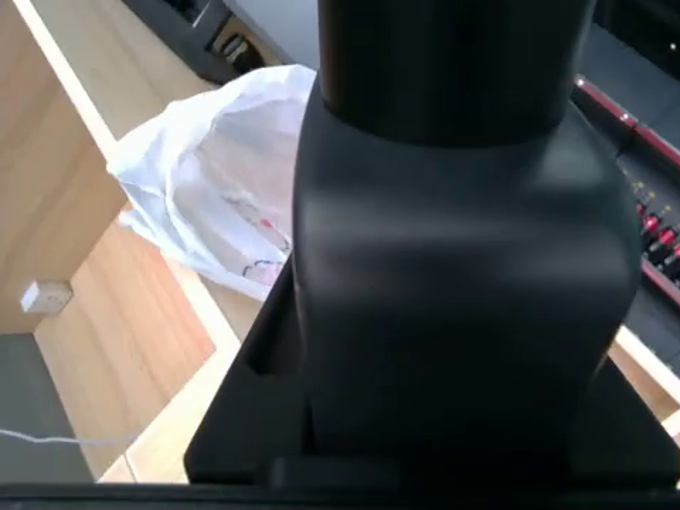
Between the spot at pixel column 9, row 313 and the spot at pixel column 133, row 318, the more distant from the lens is the spot at pixel column 9, row 313.
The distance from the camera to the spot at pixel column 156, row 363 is 38.9 in.
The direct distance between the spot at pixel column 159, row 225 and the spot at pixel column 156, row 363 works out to 29.1 in.
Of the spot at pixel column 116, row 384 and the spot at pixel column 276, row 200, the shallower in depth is the spot at pixel column 276, row 200.
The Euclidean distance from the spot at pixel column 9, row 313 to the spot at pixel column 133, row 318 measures 16.4 in.
